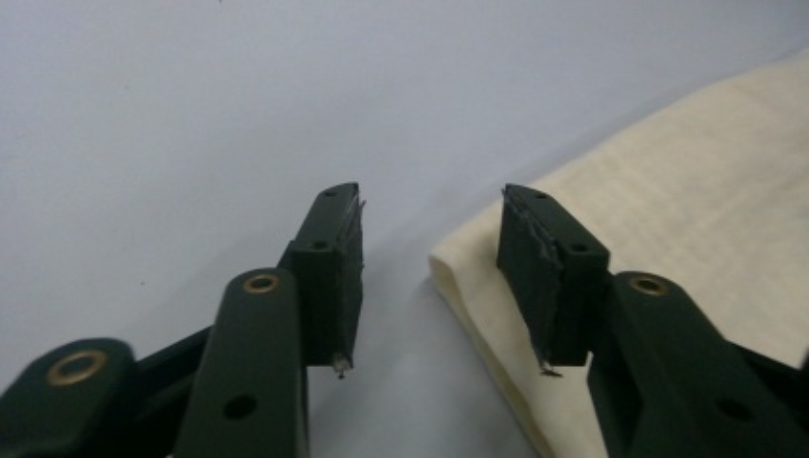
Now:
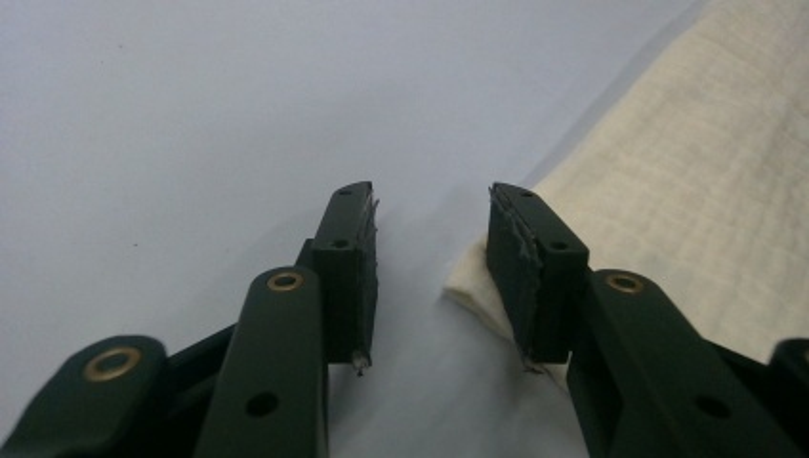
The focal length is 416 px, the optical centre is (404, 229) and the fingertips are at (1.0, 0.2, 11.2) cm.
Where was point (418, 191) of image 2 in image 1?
[408, 196]
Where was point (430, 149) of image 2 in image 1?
[421, 155]
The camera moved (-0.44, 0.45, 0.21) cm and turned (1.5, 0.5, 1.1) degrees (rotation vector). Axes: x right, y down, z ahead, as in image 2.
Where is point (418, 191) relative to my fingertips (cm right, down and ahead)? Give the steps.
Same point in image 1: (408, 196)
Lens distortion: small
Corrected for the turn = (408, 196) rotated by (-1.5, -0.5, -1.1) degrees = (404, 207)
Parallax in y = 207 − 191 = 16 px
Pixels from centre = 207 − 229 = -22 px
Depth = (focal length × move down − pixels from centre × move ahead) ÷ parallax = (416 × 0.45 − (-22) × 0.21) ÷ 16 = (187.2 − (-4.62)) ÷ 16 = 191.82 ÷ 16 = 12.0 cm
Right of the camera = (x − centre x) × depth ÷ focal length = (418 − 404) × 12.0 ÷ 416 = 0.4 cm
Down from the camera = (y − centre y) × depth ÷ focal length = (191 − 229) × 12.0 ÷ 416 = -1.1 cm
From the fingertips = (right, down, depth) − fingertips = (0.4, -1.1, 12.0) − (1.0, 0.2, 11.2) = (-0.6, -1.3, 0.8) cm
Would the fingertips close on that exact spot? maybe
